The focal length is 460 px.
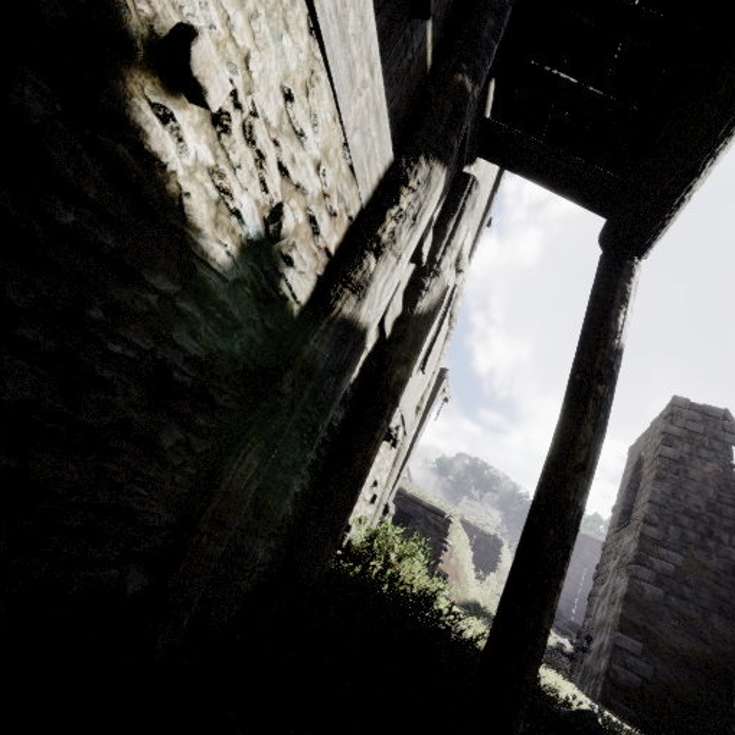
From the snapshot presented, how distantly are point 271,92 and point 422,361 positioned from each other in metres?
6.32

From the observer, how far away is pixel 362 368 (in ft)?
14.3

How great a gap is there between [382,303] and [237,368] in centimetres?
106

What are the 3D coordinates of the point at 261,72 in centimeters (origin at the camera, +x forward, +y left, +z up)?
(166, 38, 106)

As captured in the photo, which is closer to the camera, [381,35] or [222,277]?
[222,277]

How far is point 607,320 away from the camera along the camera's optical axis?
14.8 ft

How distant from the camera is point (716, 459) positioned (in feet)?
50.2

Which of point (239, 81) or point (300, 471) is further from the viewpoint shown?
point (300, 471)

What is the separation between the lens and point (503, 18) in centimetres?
353

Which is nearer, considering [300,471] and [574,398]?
[300,471]

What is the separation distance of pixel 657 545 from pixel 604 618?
10.6 feet

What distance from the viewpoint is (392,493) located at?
34.3ft

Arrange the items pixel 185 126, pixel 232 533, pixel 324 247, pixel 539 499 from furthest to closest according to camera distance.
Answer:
pixel 539 499, pixel 324 247, pixel 232 533, pixel 185 126

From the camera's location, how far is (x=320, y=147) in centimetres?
214

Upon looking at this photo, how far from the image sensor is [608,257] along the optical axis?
482cm

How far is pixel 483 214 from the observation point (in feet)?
27.4

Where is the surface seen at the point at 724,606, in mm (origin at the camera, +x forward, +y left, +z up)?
(13478, -10525, -7036)

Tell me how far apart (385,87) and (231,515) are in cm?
239

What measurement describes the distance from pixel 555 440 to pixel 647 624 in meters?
13.4

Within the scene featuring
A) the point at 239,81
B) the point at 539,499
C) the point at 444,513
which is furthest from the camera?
the point at 444,513

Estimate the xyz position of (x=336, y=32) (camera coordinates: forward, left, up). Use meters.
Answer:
(1.90, 0.13, 1.38)

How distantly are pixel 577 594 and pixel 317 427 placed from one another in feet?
159

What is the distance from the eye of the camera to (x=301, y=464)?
102 inches
